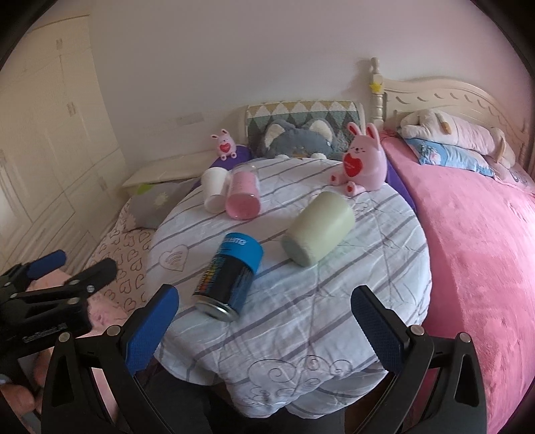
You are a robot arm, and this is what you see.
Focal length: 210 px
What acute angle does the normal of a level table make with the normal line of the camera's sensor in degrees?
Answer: 52 degrees
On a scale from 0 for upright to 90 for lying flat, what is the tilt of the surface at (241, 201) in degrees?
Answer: 6 degrees
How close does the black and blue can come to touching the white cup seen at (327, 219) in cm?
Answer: 2.9 cm
